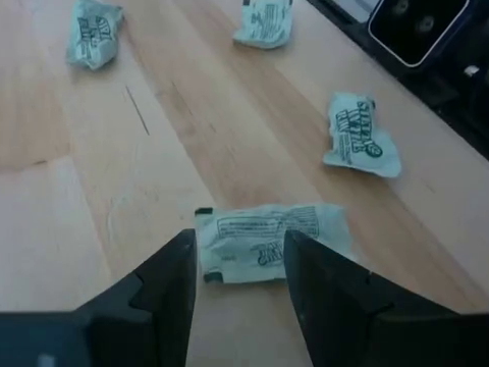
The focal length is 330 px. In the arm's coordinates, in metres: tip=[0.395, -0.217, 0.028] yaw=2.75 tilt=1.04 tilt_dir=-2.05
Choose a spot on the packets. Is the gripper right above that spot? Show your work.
Packets: at (268, 240)
Where the gripper would land: (237, 255)
Offset right in the picture ≈ 0.012 m
Offset up in the picture ≈ 0.006 m
Picture right, in the arm's axes = (cos(yaw), sin(yaw)) = (cos(2.75), sin(2.75)) = (-0.924, 0.382)
Picture up, in the arm's axes = (-sin(yaw), cos(yaw)) = (-0.382, -0.924)
Move = offset right × picture right + offset up × picture up = 0.012 × (-0.924, 0.382) + 0.006 × (-0.382, -0.924) = (-0.013, -0.001) m
Target = tip + move = (0.395, -0.217) + (-0.013, -0.001) = (0.382, -0.218) m
Distance to move = √((-0.013)² + (-0.001)²) = 0.013 m
Lined up (within 0.02 m)? 0.013 < 0.02, so yes
